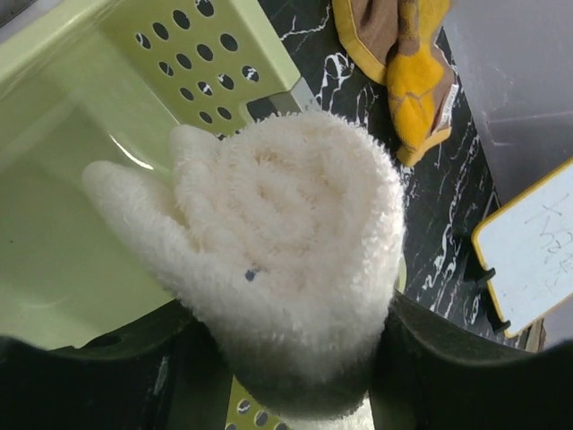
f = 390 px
(1) Camera distance of the spot at pixel (73, 145)?
Solution: ~0.177 m
(2) So how far away from us is the spot at pixel (25, 239) in this picture?
Solution: ~0.166 m
(3) State how much farther from the camera the spot at pixel (106, 125) is than the spot at pixel (354, 398).
Solution: ~0.085 m
(4) Would you say the spot at pixel (74, 227) or the spot at pixel (514, 50) is farther from the camera?
Solution: The spot at pixel (514, 50)
(5) Is the spot at pixel (466, 275) in excess of 0.2 m from the lens?
Solution: Yes
(6) Distance from the spot at pixel (514, 50) to the spot at pixel (354, 398)?
Solution: ~0.479 m
